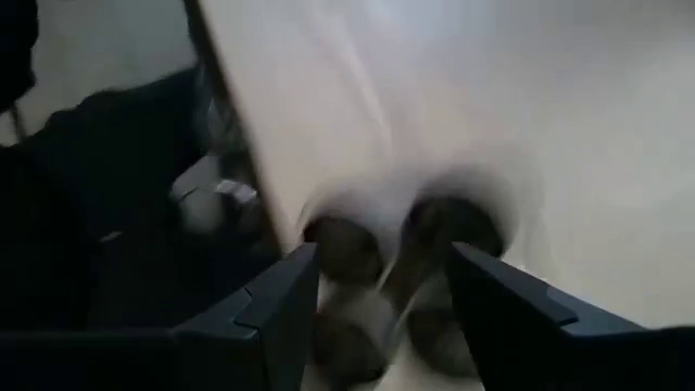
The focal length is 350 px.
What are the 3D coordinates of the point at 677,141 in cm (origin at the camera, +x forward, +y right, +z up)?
(30.1, 27.7, 4.6)

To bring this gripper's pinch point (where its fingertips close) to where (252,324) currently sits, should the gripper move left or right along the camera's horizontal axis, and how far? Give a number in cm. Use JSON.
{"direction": "left", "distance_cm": 2.8}

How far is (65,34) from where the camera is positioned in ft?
5.212

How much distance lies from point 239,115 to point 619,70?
14.94 inches

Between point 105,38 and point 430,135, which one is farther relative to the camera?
point 105,38

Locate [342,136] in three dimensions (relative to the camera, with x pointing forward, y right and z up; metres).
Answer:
(0.374, -0.013, 0.063)

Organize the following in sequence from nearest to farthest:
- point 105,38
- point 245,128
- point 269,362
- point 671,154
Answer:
point 269,362
point 671,154
point 245,128
point 105,38

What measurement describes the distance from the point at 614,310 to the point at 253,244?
1.194ft

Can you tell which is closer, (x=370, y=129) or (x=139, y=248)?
(x=370, y=129)

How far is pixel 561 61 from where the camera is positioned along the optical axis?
1.055ft

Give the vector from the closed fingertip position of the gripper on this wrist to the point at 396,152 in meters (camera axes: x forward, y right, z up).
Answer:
(0.251, 0.033, 0.062)

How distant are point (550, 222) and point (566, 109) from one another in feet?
0.344

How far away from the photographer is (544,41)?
1.065ft

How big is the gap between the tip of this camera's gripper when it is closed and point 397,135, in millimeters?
265

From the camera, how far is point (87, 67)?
155.8 centimetres

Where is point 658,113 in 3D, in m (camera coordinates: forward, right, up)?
(0.304, 0.264, 0.071)

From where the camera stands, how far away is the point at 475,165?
0.341m

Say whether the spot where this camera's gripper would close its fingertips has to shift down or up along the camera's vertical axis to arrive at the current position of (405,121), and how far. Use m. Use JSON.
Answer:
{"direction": "up", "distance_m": 0.094}

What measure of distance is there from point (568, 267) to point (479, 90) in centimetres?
18.5

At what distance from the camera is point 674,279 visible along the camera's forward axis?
0.992 feet

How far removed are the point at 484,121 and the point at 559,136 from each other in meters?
0.068

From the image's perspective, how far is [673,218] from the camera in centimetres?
30.2

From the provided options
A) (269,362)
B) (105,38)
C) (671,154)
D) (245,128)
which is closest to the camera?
(269,362)

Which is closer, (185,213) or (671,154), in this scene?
(671,154)

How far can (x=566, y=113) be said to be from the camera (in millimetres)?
322

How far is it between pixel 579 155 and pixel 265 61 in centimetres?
33.4

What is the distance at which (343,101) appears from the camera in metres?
0.373
